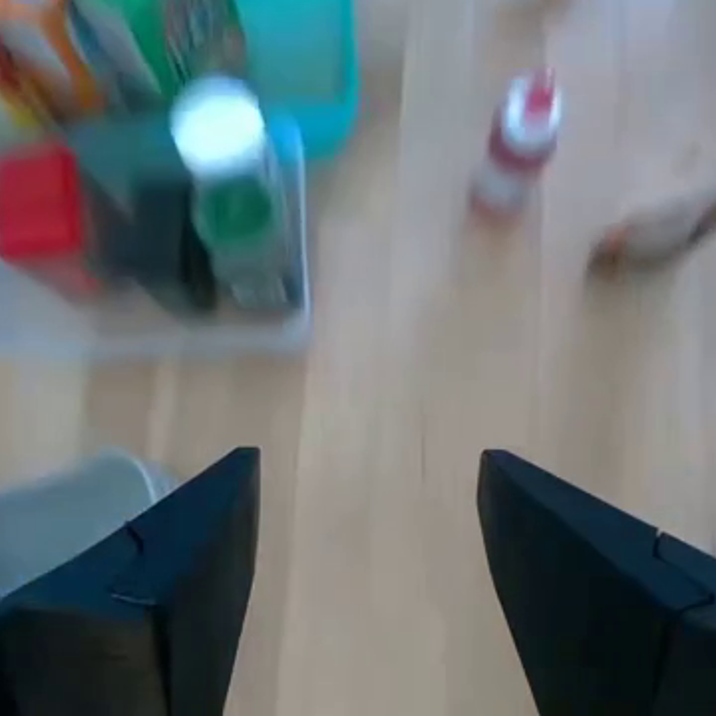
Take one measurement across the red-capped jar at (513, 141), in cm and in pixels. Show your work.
Physical size ~ 3.3 cm
Edges: (490, 134), (551, 153)
Size in pixels = sqrt((551 - 490)**2 + (153 - 134)**2) = 64 px
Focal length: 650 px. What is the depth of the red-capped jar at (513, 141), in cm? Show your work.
Distance = focal length * physical size / size in pixels = 650 * 3.3 / 64 = 33.5 cm
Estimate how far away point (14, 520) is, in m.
0.392
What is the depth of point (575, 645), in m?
0.074
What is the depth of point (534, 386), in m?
0.386
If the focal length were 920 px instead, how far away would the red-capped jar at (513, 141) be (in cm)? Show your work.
Distance = focal length * physical size / size in pixels = 920 * 3.3 / 64 = 47.4 cm
